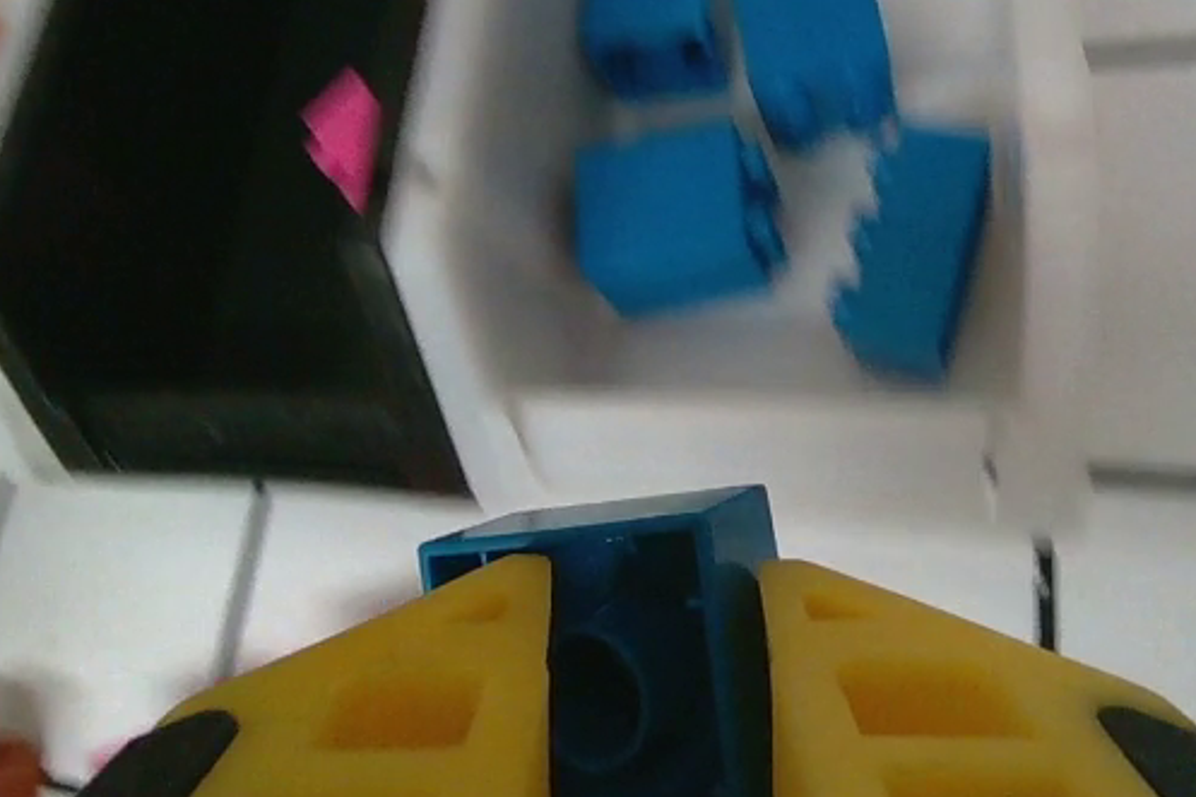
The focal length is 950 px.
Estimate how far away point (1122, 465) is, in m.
0.195
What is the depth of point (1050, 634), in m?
0.189
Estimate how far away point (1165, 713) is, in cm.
6.2
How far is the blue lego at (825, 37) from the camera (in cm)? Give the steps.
Real size ≈ 3.1 cm
Opposite edges: (745, 56), (881, 24)
Size in the image = √((881 - 745)² + (56 - 24)²) = 140 px
Depth = focal length × real size / size in the image = 950 × 3.1 / 140 = 21.0 cm
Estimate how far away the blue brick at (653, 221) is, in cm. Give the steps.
Real size ≈ 4.8 cm
Opposite edges: (575, 237), (776, 198)
Size in the image = √((776 - 575)² + (237 - 198)²) = 205 px
Depth = focal length × real size / size in the image = 950 × 4.8 / 205 = 22.2 cm
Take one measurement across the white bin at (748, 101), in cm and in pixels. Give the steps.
Real size ≈ 12.2 cm
Opposite edges: (412, 101), (1088, 101)
Size in the image = 1088 - 412 = 676 px
